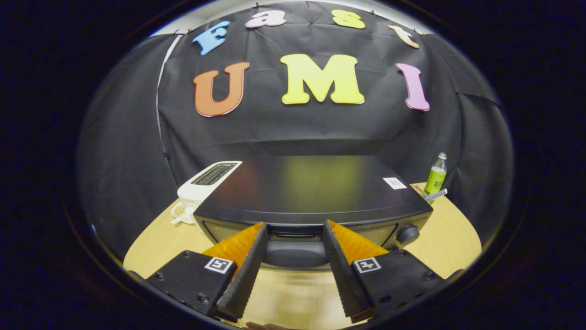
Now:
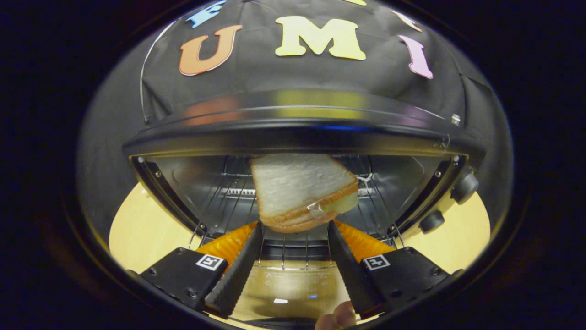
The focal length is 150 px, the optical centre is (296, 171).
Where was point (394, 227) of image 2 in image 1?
hidden
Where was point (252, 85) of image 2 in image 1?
[263, 134]
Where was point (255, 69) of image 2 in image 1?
[265, 118]
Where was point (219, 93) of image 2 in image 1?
[234, 138]
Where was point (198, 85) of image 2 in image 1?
[214, 127]
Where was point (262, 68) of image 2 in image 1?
[271, 117]
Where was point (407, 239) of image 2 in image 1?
hidden
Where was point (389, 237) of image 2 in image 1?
hidden
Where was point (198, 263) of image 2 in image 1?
on the gripper
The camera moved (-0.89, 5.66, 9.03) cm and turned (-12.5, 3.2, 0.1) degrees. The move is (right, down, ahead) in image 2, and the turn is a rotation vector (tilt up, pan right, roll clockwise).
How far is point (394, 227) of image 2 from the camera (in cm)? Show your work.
Match in image 1: hidden, so can't triangulate
Depth by eye ≈ 13.6 cm
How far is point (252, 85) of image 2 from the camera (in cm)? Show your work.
Match in image 1: (263, 134)
Lens distortion: too large to triangulate
Depth by eye ≈ 44.4 cm
